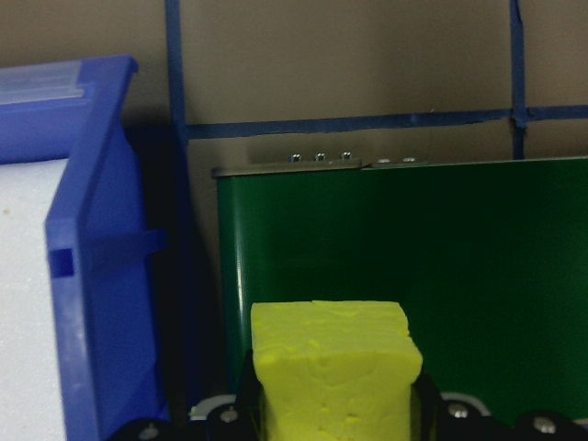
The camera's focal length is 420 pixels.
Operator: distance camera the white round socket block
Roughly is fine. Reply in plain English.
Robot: I can't tell, because I don't see any white round socket block.
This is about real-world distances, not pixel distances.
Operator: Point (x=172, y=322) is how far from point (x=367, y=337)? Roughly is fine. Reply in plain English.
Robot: distance from point (x=367, y=337) to point (x=172, y=322) is roughly 0.17 metres
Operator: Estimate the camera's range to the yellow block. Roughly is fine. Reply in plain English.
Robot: The distance between the lens and the yellow block is 0.13 metres.
